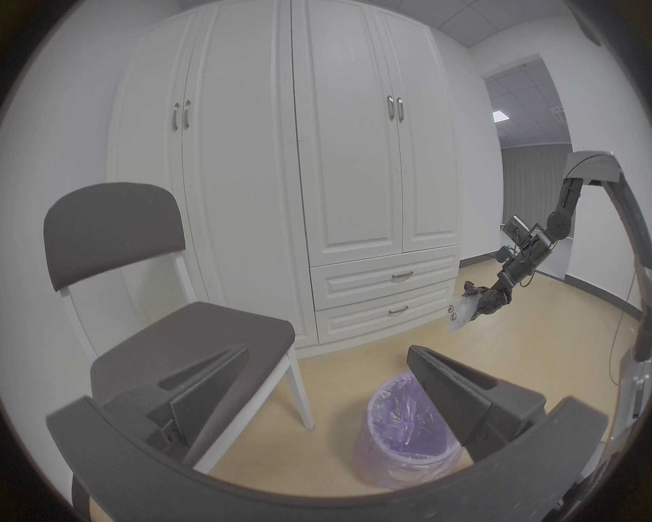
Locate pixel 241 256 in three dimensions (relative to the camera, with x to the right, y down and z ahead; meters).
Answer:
(-0.292, -0.017, 0.577)

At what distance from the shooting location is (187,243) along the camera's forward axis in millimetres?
518

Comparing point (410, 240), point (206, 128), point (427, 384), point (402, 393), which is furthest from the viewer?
point (410, 240)

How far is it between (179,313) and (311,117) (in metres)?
0.73

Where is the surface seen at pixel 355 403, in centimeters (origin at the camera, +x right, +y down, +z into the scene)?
(10.7, 51.2, 52.5)

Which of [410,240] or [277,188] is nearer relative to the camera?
[277,188]

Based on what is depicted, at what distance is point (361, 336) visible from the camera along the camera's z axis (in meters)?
0.80

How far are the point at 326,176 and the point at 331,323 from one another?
1.912ft

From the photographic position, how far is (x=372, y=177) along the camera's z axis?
605 millimetres

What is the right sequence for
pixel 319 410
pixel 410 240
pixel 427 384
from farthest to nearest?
pixel 410 240, pixel 319 410, pixel 427 384

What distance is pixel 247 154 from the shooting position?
1.609ft

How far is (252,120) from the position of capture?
1.506 ft

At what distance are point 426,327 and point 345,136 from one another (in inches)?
39.63

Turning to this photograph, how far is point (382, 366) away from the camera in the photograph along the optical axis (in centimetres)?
67.8

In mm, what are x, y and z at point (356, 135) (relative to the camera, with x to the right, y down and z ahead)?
(112, -455, 548)

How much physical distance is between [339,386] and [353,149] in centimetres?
89.7

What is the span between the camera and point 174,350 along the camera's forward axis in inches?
9.68

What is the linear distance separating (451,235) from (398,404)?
77.8 cm

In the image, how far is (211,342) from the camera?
0.28m

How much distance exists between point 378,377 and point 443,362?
72.7 centimetres

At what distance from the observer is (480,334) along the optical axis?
70.8 cm

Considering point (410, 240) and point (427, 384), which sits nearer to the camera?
point (427, 384)

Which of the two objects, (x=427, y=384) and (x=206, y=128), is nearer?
(x=427, y=384)
